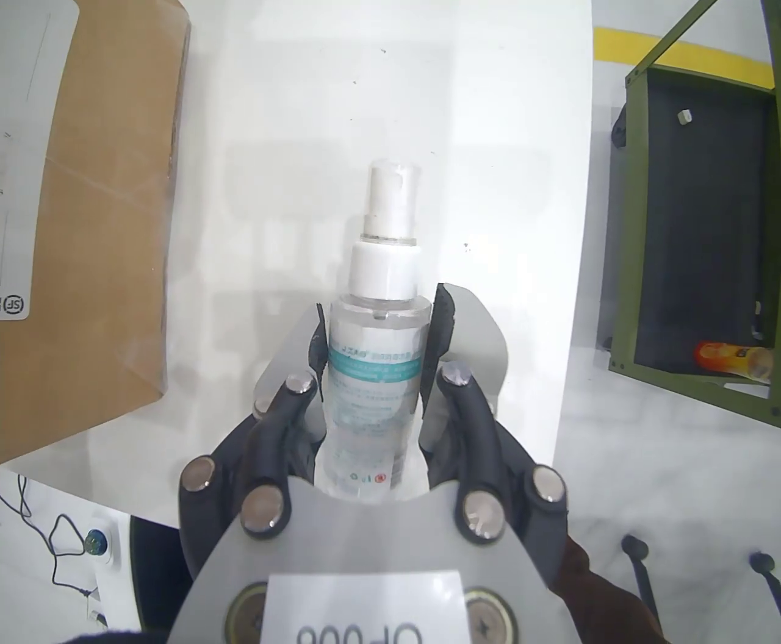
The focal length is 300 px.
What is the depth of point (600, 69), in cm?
71.0
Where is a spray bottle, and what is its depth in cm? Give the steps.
Pixel: (378, 332)
Edge pixels: (329, 324), (426, 338)
Size in the image = sqrt((426 - 329)^2 + (338 - 324)^2) = 98 px
Real size ≈ 3.6 cm
Distance from the camera = focal length * real size / size in the image = 300 * 3.6 / 98 = 11.0 cm
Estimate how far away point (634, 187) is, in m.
0.591
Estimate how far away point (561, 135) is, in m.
0.144
